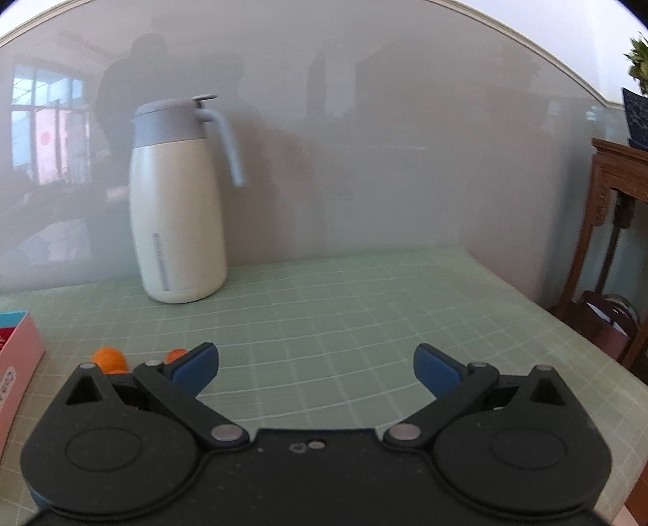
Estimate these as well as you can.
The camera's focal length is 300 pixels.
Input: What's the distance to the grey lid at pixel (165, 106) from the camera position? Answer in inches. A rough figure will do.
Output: 11 inches
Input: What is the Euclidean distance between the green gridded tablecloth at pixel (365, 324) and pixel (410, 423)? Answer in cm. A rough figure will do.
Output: 28 centimeters
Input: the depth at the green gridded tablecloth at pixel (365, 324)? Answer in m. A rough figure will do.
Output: 0.34 meters
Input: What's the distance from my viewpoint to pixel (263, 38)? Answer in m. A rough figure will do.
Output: 0.35 meters
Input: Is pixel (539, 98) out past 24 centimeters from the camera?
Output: yes
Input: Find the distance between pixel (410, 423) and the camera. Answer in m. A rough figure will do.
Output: 0.06 meters
